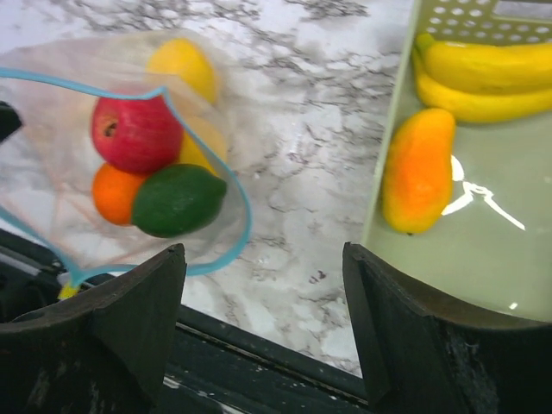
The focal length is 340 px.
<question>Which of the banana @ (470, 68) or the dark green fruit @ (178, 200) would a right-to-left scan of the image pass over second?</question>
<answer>The dark green fruit.</answer>
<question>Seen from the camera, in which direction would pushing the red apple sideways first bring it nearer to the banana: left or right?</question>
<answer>Right.</answer>
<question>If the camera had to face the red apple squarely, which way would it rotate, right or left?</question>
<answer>Left.</answer>
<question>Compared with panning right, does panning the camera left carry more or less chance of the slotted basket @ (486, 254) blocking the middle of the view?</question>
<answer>Less.</answer>
